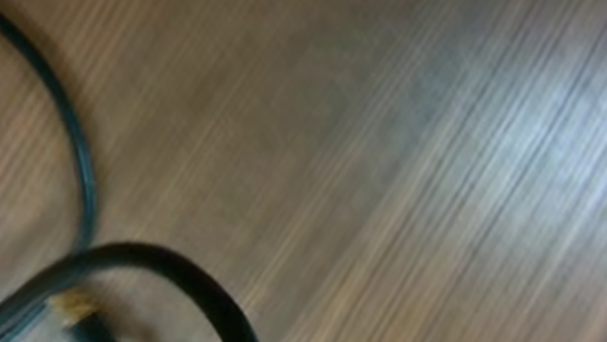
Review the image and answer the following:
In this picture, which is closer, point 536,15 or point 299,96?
point 299,96

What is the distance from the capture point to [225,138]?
7.31 inches

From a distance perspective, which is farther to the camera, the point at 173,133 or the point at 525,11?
the point at 525,11

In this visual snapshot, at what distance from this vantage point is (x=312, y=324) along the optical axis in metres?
0.197

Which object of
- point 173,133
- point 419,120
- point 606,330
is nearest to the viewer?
point 173,133

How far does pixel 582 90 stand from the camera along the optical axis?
221mm

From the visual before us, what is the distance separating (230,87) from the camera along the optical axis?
18.5 centimetres

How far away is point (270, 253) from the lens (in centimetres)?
19.2

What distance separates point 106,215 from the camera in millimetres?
176

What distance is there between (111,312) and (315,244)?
0.085 meters

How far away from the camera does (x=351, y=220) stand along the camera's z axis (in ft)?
0.653

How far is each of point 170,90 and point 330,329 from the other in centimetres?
11.5

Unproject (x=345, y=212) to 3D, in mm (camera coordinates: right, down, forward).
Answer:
(16, 17, 198)

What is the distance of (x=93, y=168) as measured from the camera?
0.174 meters

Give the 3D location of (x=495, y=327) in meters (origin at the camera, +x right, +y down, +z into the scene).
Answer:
(0.084, 0.069, 0.217)

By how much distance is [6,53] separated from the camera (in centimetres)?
16.6

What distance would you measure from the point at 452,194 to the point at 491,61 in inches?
2.25

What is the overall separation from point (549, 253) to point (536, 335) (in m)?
0.037

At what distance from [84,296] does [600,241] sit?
0.730 feet

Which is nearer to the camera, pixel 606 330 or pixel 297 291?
pixel 297 291

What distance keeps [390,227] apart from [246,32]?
3.81 inches

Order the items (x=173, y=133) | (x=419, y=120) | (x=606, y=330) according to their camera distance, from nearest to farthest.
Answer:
(x=173, y=133) < (x=419, y=120) < (x=606, y=330)

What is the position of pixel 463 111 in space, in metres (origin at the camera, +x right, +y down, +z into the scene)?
(0.065, -0.024, 0.208)
